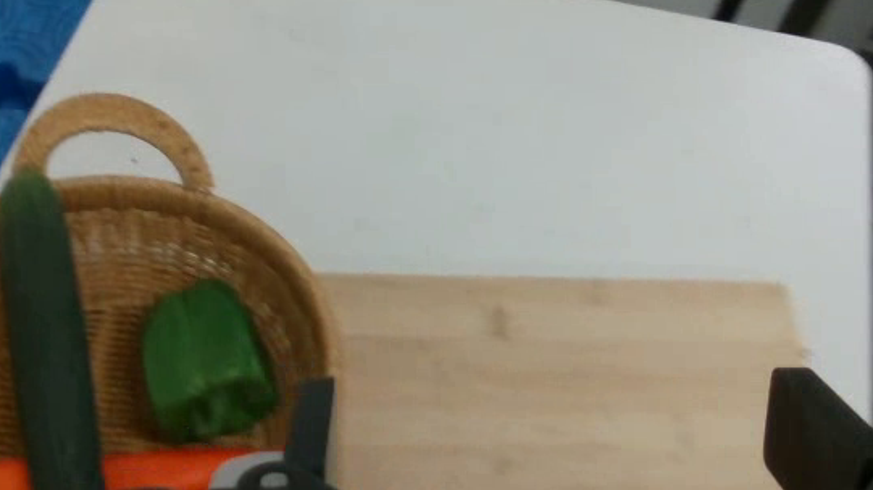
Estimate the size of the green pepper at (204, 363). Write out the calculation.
Physical size ≈ 8.1 cm
Edge pixels: (182, 292), (226, 433)
Size in pixels = √((226 − 182)² + (433 − 292)²) = 148 px
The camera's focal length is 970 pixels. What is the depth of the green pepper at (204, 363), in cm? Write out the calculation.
Depth = focal length × physical size / size in pixels = 970 × 8.1 / 148 = 53.1 cm
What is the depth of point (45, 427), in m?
0.479
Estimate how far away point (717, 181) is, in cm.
70.4
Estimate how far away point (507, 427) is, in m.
0.579
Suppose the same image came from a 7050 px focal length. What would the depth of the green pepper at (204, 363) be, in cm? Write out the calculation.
Depth = focal length × physical size / size in pixels = 7050 × 8.1 / 148 = 385.8 cm
